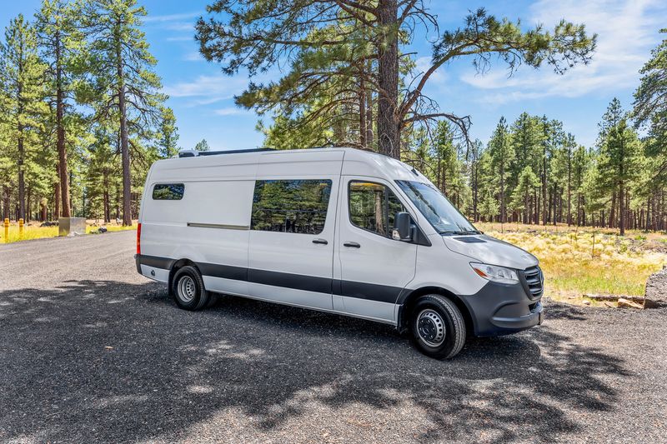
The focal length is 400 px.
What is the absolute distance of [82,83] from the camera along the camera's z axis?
77.3 feet

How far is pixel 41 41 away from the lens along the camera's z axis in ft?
78.8

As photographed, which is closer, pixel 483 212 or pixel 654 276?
pixel 654 276

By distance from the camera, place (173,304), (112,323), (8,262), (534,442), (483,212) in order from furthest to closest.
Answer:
(483,212) → (8,262) → (173,304) → (112,323) → (534,442)

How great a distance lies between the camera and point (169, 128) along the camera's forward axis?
90.7 ft

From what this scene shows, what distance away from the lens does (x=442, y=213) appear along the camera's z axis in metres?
5.54

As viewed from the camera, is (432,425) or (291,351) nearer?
(432,425)

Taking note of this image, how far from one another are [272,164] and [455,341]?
3.72 meters

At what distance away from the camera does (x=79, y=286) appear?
8539 mm

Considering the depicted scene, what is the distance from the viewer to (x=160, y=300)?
303 inches

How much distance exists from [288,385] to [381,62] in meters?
7.79

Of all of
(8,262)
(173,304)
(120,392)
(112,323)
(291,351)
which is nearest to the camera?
(120,392)

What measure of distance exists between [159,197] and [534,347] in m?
6.77

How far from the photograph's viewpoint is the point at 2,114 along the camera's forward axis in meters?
30.9

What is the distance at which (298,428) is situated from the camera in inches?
130

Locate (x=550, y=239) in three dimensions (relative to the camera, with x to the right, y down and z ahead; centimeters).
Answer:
(1195, 96, 2209)

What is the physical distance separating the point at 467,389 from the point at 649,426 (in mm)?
1508

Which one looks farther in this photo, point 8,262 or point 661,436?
point 8,262

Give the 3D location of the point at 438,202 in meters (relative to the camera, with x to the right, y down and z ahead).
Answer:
(1.51, -0.29, 5.79)

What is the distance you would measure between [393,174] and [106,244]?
48.0 ft

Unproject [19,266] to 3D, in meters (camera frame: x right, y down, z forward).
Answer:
(-8.15, 1.17, 10.43)

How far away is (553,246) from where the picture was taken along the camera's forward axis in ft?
53.6

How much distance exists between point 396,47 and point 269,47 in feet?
9.93
